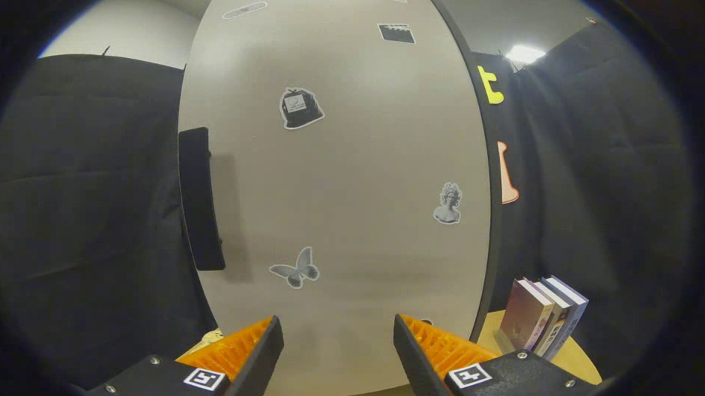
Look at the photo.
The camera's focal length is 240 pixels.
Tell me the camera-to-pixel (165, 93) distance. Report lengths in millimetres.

828 mm

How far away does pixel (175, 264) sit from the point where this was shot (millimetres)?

785 mm

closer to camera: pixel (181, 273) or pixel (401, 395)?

Pixel (401, 395)

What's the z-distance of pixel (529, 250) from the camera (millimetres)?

865 mm

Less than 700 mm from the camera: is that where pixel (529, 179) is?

No

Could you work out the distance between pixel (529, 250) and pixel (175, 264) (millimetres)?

1540 mm

